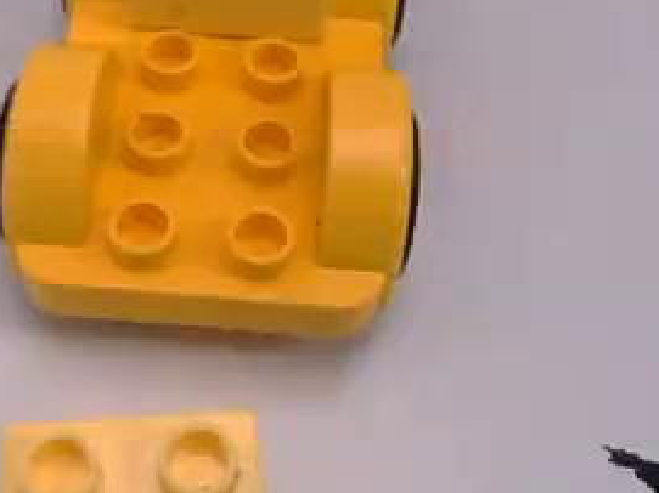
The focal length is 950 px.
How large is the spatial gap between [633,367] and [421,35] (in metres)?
0.07

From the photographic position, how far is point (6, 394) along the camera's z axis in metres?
0.14

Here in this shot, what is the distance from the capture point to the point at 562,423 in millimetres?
146

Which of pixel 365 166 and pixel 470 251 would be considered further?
pixel 470 251

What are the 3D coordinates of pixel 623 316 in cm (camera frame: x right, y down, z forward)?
(4.7, 1.1, 15.7)

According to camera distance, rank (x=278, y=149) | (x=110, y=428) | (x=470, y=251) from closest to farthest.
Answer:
(x=110, y=428)
(x=278, y=149)
(x=470, y=251)

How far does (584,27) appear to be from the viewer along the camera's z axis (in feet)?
0.63

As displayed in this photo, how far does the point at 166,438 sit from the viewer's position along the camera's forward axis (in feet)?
0.37

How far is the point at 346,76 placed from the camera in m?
0.13

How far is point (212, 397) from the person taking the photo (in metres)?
0.14

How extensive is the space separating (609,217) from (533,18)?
0.155 ft

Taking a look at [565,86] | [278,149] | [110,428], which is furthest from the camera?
[565,86]

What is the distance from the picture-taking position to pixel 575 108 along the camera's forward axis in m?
0.18

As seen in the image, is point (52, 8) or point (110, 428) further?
point (52, 8)

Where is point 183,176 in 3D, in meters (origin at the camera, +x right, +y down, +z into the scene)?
(-0.021, -0.010, 0.134)

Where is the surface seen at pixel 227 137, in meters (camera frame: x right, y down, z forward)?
(-0.015, -0.016, 0.139)

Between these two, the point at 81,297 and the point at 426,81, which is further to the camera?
the point at 426,81

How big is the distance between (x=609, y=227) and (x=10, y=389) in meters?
0.10

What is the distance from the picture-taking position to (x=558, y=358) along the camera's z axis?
0.15m

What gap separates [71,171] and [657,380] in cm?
9.4

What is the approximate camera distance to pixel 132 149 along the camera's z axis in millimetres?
131

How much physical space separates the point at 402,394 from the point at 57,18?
97 mm

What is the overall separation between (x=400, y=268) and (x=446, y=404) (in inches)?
0.89
